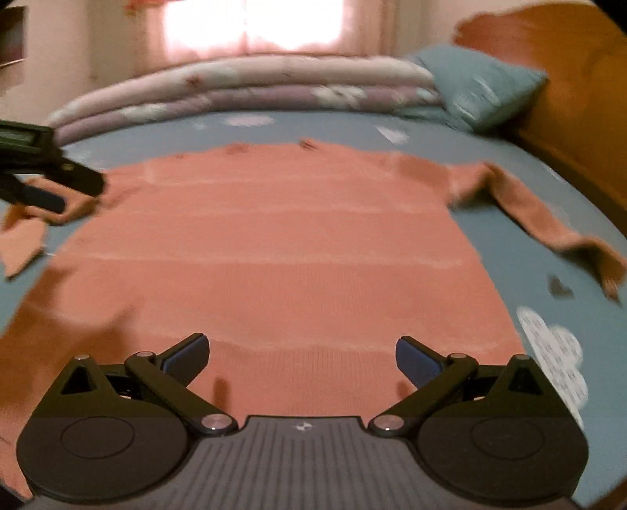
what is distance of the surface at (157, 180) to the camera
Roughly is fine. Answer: approximately 41 cm
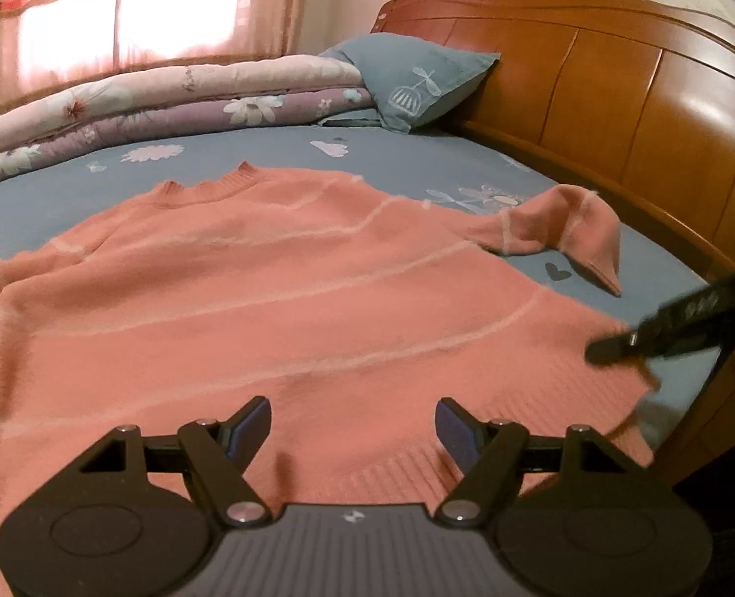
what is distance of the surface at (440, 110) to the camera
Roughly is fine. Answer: approximately 96 cm
